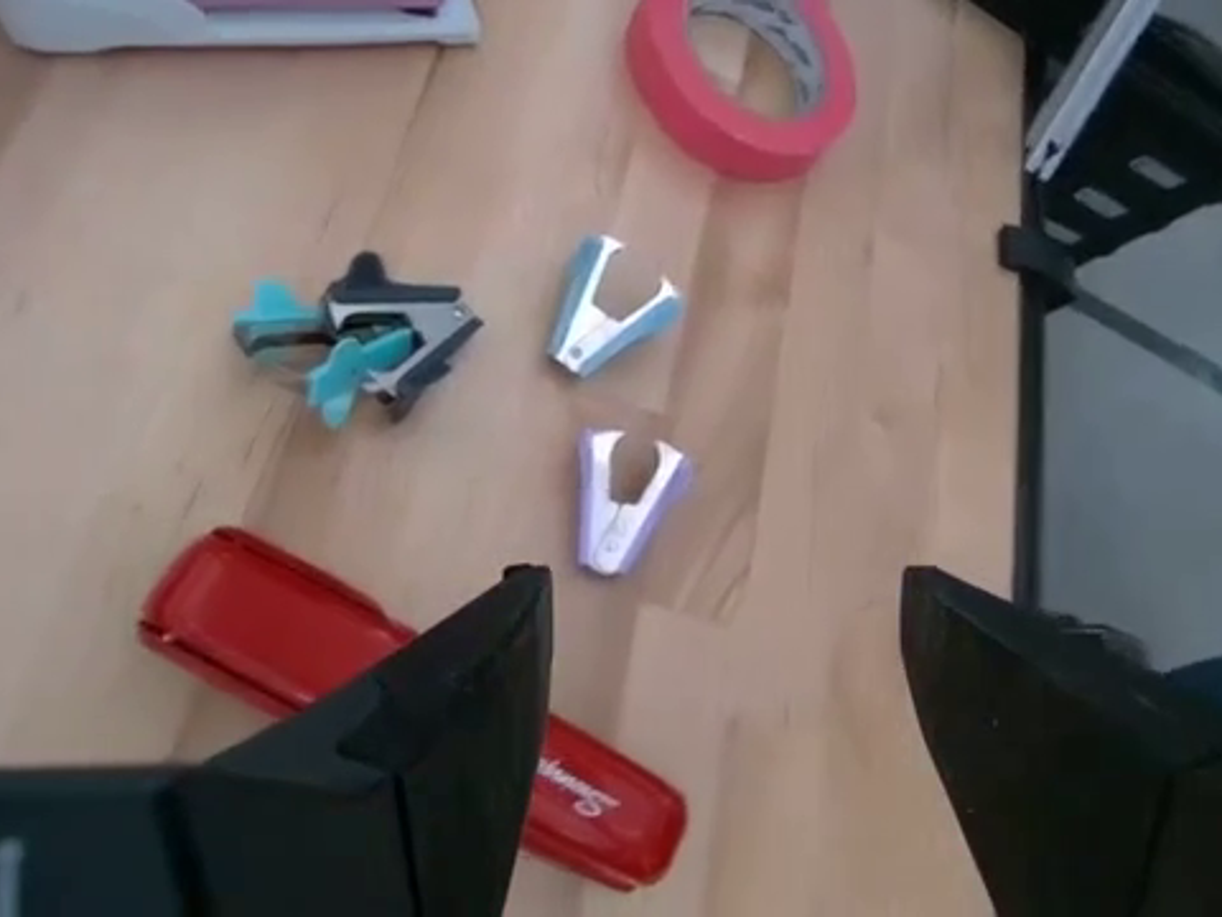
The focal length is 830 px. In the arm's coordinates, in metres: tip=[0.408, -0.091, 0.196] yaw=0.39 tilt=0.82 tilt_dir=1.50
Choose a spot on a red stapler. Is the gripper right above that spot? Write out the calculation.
Red stapler: at (258, 622)
Going straight down, the gripper lands at: (435, 713)
Error right in the picture ~ -0.058 m
Error up in the picture ~ 0.019 m
Picture right, in the arm's axes = (cos(yaw), sin(yaw)) = (cos(0.39), sin(0.39)) = (0.925, 0.380)
Picture up, in the arm's axes = (-sin(yaw), cos(yaw)) = (-0.380, 0.925)
Move = error right * picture right + error up * picture up = -0.058 * (0.925, 0.380) + 0.019 * (-0.380, 0.925) = (-0.061, -0.004) m
New position = tip + move = (0.408, -0.091) + (-0.061, -0.004) = (0.347, -0.095) m
Distance to move = sqrt((-0.061)**2 + (-0.004)**2) = 0.061 m
Lined up (within 0.02 m)? 0.061 >= 0.02, so no
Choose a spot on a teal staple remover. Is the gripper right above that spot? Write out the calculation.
Teal staple remover: at (372, 342)
Going straight down, the gripper lands at: (435, 713)
Error right in the picture ~ -0.038 m
Error up in the picture ~ 0.117 m
Picture right, in the arm's axes = (cos(yaw), sin(yaw)) = (cos(0.39), sin(0.39)) = (0.925, 0.380)
Picture up, in the arm's axes = (-sin(yaw), cos(yaw)) = (-0.380, 0.925)
Move = error right * picture right + error up * picture up = -0.038 * (0.925, 0.380) + 0.117 * (-0.380, 0.925) = (-0.080, 0.094) m
New position = tip + move = (0.408, -0.091) + (-0.080, 0.094) = (0.328, 0.003) m
Distance to move = sqrt((-0.080)**2 + 0.094**2) = 0.123 m
Lined up (within 0.02 m)? 0.123 >= 0.02, so no
